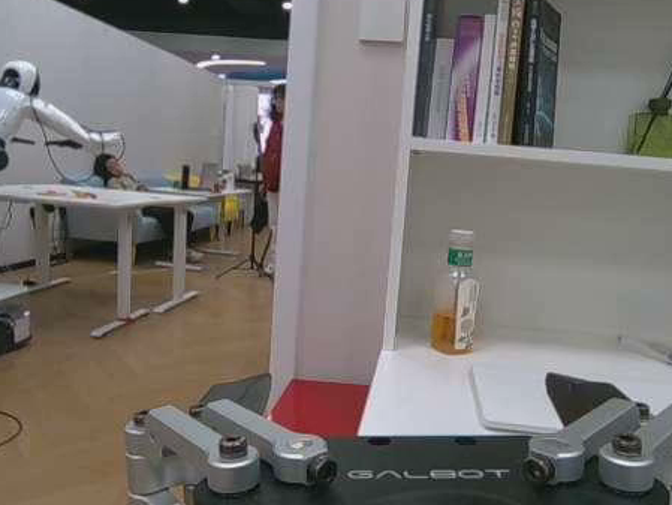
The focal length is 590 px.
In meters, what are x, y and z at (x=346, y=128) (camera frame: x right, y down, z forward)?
(0.022, -0.245, 1.165)

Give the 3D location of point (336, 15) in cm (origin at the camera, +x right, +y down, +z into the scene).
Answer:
(0.1, -45.8, 114.0)

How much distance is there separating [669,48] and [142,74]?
5.590m

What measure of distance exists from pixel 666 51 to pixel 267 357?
2.123 metres

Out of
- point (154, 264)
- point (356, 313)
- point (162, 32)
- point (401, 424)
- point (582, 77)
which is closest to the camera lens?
point (401, 424)

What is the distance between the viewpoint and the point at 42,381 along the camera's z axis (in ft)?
8.780

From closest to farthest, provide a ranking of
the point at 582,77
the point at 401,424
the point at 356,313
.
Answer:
the point at 401,424 → the point at 582,77 → the point at 356,313

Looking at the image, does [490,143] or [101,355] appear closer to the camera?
[490,143]

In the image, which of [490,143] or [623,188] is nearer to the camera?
[490,143]

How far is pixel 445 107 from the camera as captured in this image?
3.156 ft

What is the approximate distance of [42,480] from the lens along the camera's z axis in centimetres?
190.9

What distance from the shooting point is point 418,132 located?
0.963 meters

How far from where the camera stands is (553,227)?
111.6 centimetres

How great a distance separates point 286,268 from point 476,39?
0.567 m

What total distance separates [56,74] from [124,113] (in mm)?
945

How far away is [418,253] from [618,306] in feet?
1.335

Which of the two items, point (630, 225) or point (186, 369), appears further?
point (186, 369)

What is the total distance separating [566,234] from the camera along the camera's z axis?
1114 millimetres

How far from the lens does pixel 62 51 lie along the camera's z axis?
4.930 metres

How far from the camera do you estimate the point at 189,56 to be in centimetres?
583.2

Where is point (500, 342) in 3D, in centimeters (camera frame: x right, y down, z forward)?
(29.8, 16.3, 104.5)

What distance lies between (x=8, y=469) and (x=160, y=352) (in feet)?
3.907

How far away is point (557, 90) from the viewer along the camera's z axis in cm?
107.9
